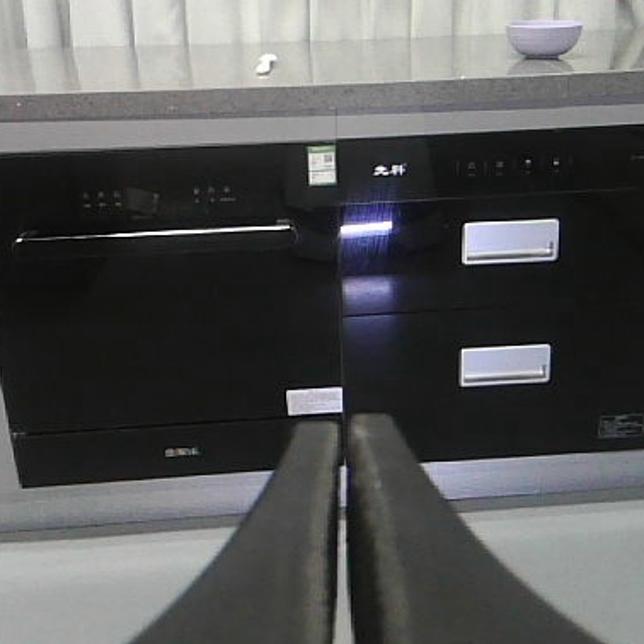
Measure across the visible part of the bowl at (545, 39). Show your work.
True size ≈ 11.1 cm
Endpoints: (510, 39), (576, 39)
Size in the image = 576 − 510 = 66 px
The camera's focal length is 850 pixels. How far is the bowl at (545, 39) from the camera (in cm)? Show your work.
Distance from the camera = focal length × true size / size in the image = 850 × 11.1 / 66 = 143.0 cm
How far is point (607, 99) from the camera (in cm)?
136.0
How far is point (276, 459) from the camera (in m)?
1.575
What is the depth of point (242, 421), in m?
1.537
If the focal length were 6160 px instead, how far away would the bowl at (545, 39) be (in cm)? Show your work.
Distance from the camera = focal length × true size / size in the image = 6160 × 11.1 / 66 = 1036.0 cm
